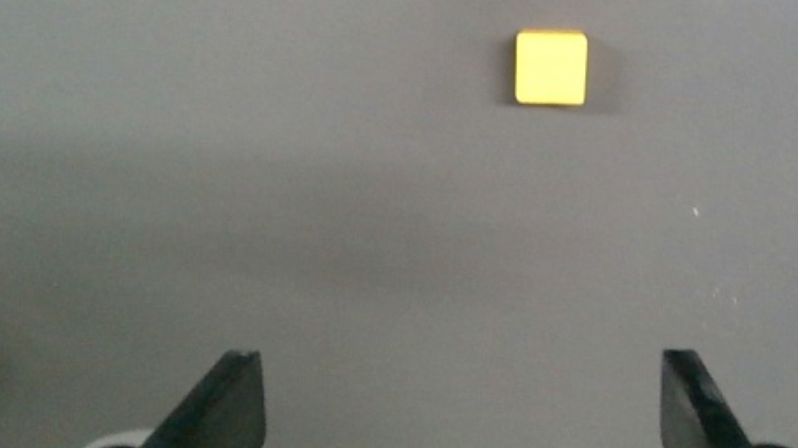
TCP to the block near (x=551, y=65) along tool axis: 0.339 meters
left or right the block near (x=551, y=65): right
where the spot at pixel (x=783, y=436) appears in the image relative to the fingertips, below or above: below
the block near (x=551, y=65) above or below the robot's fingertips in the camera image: above
